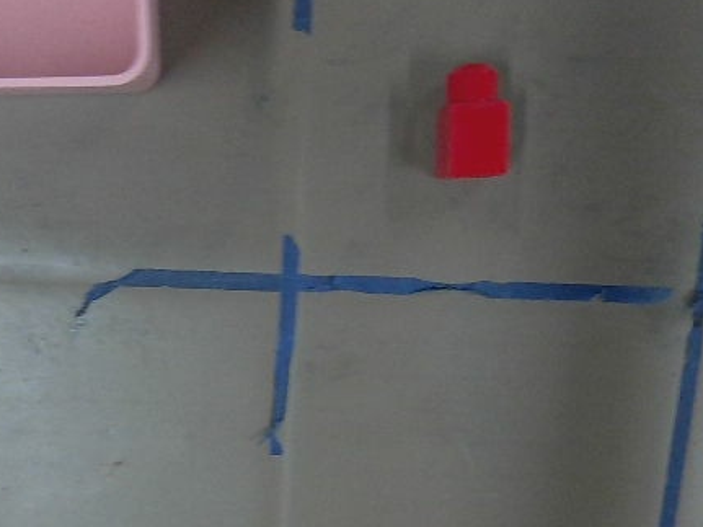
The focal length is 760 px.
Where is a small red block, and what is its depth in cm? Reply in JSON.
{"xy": [475, 115], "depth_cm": 37.8}
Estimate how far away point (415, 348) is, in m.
0.43
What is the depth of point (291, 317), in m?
0.42
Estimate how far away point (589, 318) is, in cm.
43.1
